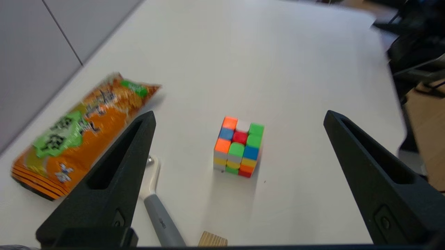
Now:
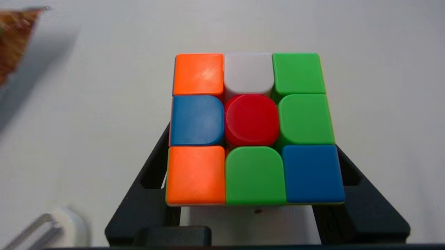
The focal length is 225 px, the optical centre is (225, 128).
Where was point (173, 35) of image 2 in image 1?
[205, 101]
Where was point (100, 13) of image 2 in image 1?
[176, 87]
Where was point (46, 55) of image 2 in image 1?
[151, 100]
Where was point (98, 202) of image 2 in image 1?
[164, 158]
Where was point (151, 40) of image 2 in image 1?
[195, 101]
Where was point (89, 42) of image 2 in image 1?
[169, 98]
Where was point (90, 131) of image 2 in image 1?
[165, 133]
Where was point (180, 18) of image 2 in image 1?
[209, 94]
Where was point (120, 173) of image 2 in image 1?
[174, 150]
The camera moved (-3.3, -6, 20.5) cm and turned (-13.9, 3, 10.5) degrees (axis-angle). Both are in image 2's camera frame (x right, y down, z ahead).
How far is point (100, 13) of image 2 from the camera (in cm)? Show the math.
In image 1: (176, 87)
Lens distortion: small
With the camera's turn undone = (176, 87) rotated by (13.9, -3, -10.5) degrees = (147, 38)
Disparity in x = 147 − 100 = 47 px
Pixels from centre = 147 − 225 = -78 px
Depth = (focal length × move right − pixels from centre × move ahead) ÷ disparity = (225 × (-3.3) − (-78) × 20.5) ÷ 47 = (-742.5 − (-1599)) ÷ 47 = 856.5 ÷ 47 = 18.2 cm
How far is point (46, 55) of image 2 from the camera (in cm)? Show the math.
In image 1: (151, 100)
Lens distortion: small
With the camera's turn undone = (151, 100) rotated by (13.9, -3, -10.5) degrees = (124, 57)
Disparity in x = 124 − 46 = 78 px
Pixels from centre = 124 − 225 = -101 px
Depth = (focal length × move right − pixels from centre × move ahead) ÷ disparity = (225 × (-3.3) − (-101) × 20.5) ÷ 78 = (-742.5 − (-2070.5)) ÷ 78 = 1328 ÷ 78 = 17.0 cm
